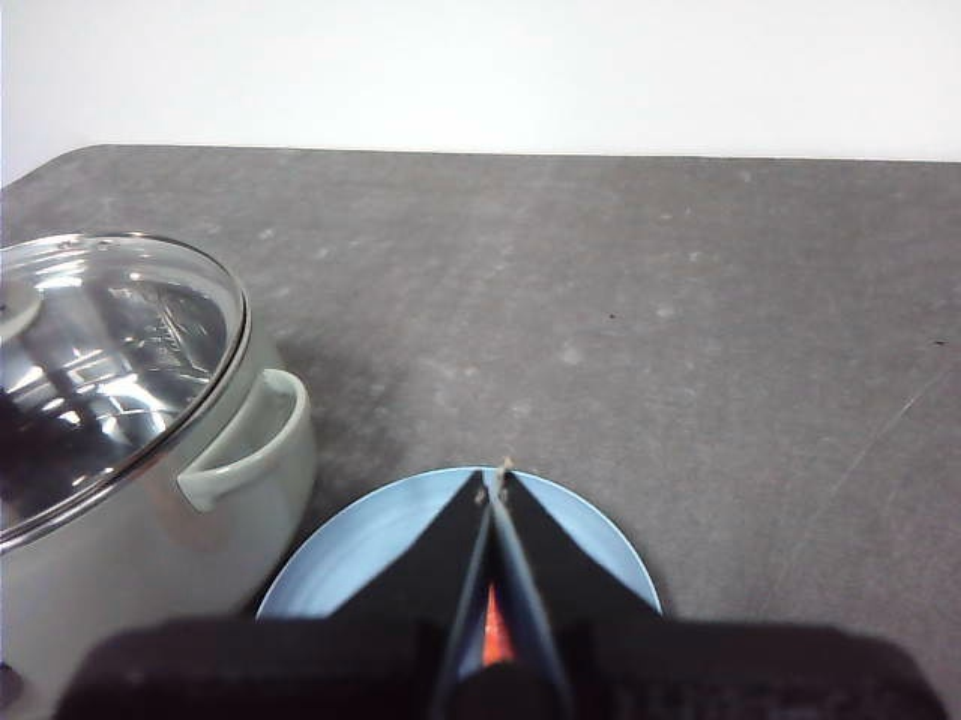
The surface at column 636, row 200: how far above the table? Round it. about 0cm
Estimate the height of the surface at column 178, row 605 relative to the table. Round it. about 6cm
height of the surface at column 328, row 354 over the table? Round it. about 0cm
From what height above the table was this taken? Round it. about 33cm
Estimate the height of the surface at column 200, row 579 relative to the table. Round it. about 6cm
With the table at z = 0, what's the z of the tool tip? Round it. about 23cm
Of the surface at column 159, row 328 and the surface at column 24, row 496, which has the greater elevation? the surface at column 159, row 328
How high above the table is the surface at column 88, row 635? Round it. about 8cm
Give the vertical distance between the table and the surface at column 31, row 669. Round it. about 7cm
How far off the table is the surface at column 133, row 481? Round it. about 13cm
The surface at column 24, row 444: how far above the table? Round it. about 6cm
